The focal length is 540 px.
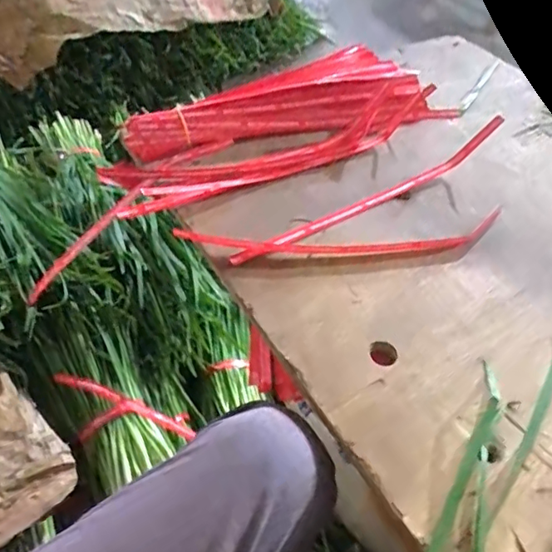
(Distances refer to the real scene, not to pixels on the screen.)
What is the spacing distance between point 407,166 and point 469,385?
254mm

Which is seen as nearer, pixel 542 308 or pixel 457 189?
pixel 542 308

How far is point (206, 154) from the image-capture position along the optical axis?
538 mm

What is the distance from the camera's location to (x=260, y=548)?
1.130 ft

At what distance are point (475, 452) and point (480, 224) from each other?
0.748 ft

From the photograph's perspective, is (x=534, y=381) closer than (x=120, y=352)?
Yes

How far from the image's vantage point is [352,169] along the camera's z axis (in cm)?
55.9

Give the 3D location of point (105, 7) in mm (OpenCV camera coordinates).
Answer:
(-327, -517, 1038)

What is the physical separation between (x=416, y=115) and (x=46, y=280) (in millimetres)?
454

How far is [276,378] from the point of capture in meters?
0.443

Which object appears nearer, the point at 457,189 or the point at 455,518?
the point at 455,518

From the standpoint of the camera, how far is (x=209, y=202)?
509mm

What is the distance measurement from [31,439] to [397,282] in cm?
43.7

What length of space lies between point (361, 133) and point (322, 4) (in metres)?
1.091

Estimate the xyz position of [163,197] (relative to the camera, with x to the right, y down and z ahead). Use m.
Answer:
(-0.103, -0.072, 0.496)

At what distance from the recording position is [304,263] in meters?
0.474

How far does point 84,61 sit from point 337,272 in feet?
2.563

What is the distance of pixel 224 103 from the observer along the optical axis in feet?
1.865

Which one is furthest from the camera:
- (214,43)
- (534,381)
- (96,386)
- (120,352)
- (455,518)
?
(214,43)

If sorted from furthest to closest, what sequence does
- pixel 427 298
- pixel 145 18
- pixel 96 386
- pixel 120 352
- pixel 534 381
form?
1. pixel 145 18
2. pixel 120 352
3. pixel 96 386
4. pixel 427 298
5. pixel 534 381

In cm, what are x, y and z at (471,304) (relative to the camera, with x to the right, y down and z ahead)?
(16.4, 2.4, 45.2)

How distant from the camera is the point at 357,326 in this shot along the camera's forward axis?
436 mm

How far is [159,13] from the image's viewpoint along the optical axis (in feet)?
3.439
